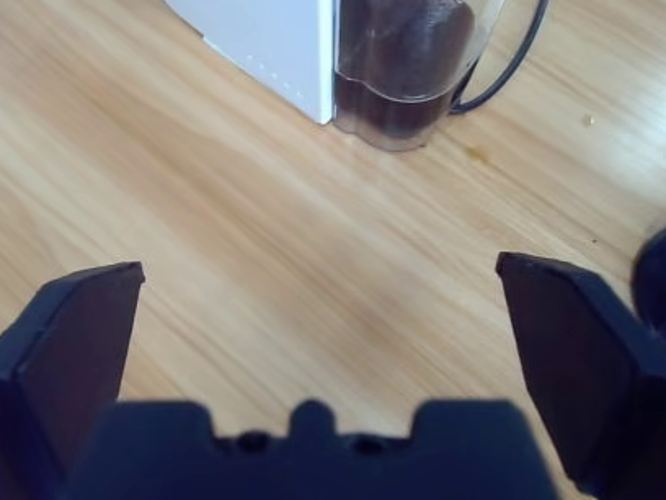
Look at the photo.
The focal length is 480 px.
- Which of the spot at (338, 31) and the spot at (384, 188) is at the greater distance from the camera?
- The spot at (384, 188)
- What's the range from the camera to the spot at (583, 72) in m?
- Approximately 0.39 metres
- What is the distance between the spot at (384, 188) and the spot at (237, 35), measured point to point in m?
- Approximately 0.15 metres
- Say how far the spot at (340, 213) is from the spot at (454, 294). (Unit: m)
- Approximately 0.10 metres
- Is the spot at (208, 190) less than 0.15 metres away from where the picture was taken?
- No
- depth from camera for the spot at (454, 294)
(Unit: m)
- Approximately 0.33 metres
